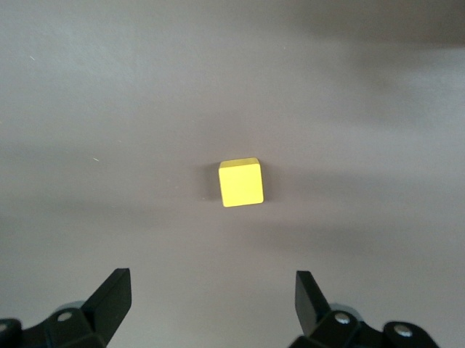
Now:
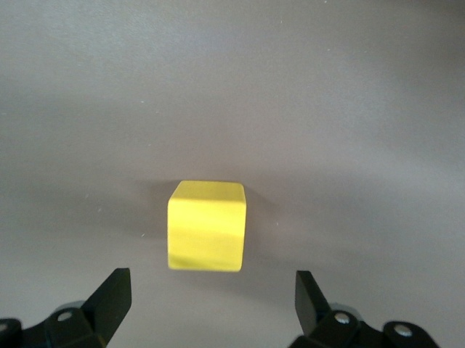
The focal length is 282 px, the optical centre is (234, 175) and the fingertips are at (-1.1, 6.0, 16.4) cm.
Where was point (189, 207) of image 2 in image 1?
[229, 171]
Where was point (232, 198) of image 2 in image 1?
[252, 163]
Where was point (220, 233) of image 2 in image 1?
[248, 187]
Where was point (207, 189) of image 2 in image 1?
[237, 162]
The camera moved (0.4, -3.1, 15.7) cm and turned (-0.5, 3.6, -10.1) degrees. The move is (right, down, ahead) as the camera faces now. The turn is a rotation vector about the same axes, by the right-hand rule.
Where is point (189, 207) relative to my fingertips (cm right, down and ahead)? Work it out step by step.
Match in image 1: (229, 171)
Lens distortion: small
Without the rotation = (229, 171) rotated by (0.5, -3.6, 10.1) degrees = (212, 166)
Disparity in y = 166 - 207 = -41 px
Pixels from centre = 166 - 175 = -9 px
Depth = (focal length * move down - pixels from centre * move ahead) / disparity = (282 * (-3.1) - (-9) * 15.7) / (-41) = (-874.2 - (-141.3)) / (-41) = -732.9 / (-41) = 17.9 cm
Right of the camera = (x - centre x) * depth / focal length = (189 - 234) * 17.9 / 282 = -2.9 cm
Down from the camera = (y - centre y) * depth / focal length = (207 - 175) * 17.9 / 282 = 2.0 cm
From the fingertips = (right, down, depth) - fingertips = (-2.9, 2.0, 17.9) - (-1.1, 6.0, 16.4) = (-1.8, -4.0, 1.5) cm
Would the fingertips close on that exact spot? no
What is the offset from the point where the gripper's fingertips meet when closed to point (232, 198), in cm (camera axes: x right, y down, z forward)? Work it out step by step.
Match in image 1: (252, 163)
Lens distortion: small
Without the rotation = (252, 163) rotated by (0.5, -3.6, 10.1) degrees = (236, 162)
Disparity in y = 162 - 198 = -36 px
Pixels from centre = 162 - 175 = -13 px
Depth = (focal length * move down - pixels from centre * move ahead) / disparity = (282 * (-3.1) - (-13) * 15.7) / (-36) = (-874.2 - (-204.1)) / (-36) = -670.1 / (-36) = 18.6 cm
Right of the camera = (x - centre x) * depth / focal length = (232 - 234) * 18.6 / 282 = -0.1 cm
Down from the camera = (y - centre y) * depth / focal length = (198 - 175) * 18.6 / 282 = 1.5 cm
From the fingertips = (right, down, depth) - fingertips = (-0.1, 1.5, 18.6) - (-1.1, 6.0, 16.4) = (1.0, -4.5, 2.2) cm
Would the fingertips close on that exact spot? no
